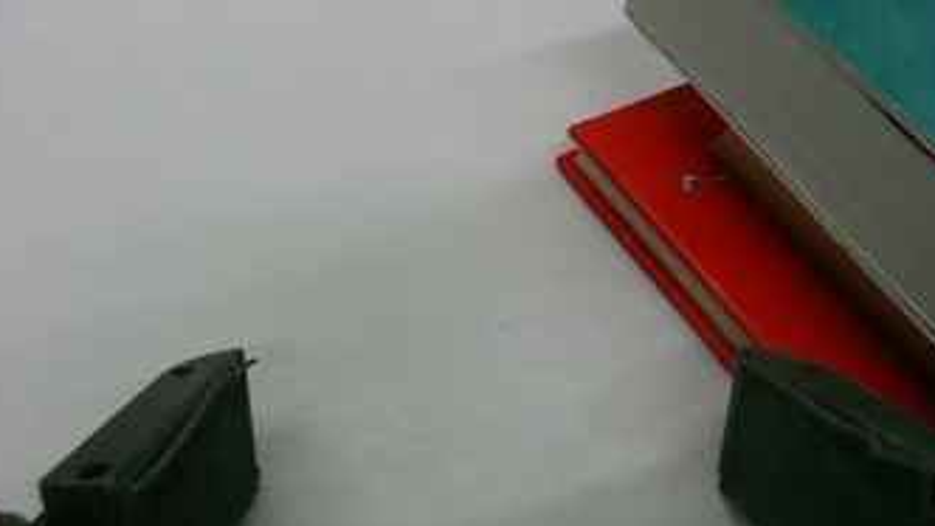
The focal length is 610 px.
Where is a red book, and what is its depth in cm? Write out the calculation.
Pixel: (747, 288)
Edges: (706, 341), (809, 257)
Size in the image = √((809 − 706)² + (341 − 257)²) = 133 px
True size ≈ 2.3 cm
Distance from the camera = focal length × true size ÷ size in the image = 610 × 2.3 ÷ 133 = 10.5 cm
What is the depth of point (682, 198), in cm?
11.6
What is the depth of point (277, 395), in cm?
10.9
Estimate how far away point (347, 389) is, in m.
0.11
